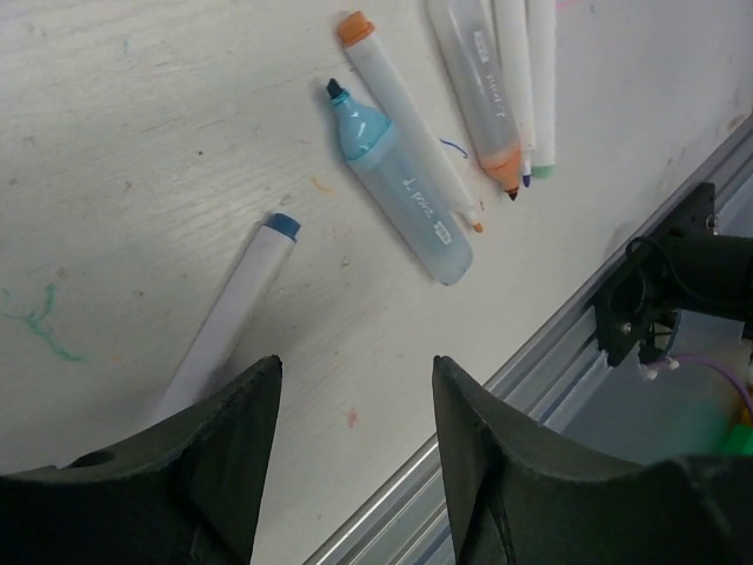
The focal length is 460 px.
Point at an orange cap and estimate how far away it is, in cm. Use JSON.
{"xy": [354, 28], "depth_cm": 15.8}
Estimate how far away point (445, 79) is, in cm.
19.8
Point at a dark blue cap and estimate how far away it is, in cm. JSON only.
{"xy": [280, 223], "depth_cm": 15.9}
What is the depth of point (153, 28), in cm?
12.6
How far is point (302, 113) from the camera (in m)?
0.16
